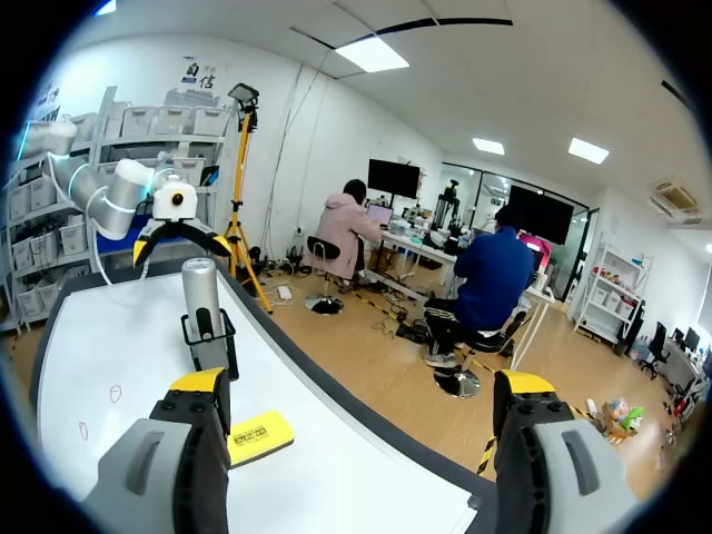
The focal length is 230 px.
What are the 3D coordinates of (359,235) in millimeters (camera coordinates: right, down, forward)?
(-16, -306, 1909)

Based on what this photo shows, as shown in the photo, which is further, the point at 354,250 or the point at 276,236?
the point at 276,236

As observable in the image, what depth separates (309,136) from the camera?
255.5 cm

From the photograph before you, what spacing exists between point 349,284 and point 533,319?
6.458 feet

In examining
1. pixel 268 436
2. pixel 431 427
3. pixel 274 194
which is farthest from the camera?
pixel 274 194

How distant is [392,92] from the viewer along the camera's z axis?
272.3 cm

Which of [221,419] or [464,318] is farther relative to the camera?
[464,318]

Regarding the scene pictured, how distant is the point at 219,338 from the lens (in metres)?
0.28

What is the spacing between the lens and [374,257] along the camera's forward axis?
305.0 cm

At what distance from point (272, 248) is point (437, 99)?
122.96 inches

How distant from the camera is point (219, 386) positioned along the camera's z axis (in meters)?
0.07

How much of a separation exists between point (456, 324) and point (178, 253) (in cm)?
240.9

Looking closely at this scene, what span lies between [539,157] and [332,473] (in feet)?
16.67

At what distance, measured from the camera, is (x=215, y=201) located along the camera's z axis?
5.802ft

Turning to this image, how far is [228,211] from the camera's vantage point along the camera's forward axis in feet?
6.94

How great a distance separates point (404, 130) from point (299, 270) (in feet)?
10.91

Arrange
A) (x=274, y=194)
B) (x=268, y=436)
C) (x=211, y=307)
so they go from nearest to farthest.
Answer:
(x=268, y=436) → (x=211, y=307) → (x=274, y=194)

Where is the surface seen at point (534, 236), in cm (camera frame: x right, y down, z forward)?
(144.4, -30.3, 155.8)

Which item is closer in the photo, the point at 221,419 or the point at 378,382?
the point at 221,419

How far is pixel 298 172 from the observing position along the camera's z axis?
2659mm

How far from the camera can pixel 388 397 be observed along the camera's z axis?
1274 millimetres

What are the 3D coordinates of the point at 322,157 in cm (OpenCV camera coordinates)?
(-53.0, -153.5, 283.2)

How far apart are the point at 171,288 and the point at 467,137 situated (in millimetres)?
4923
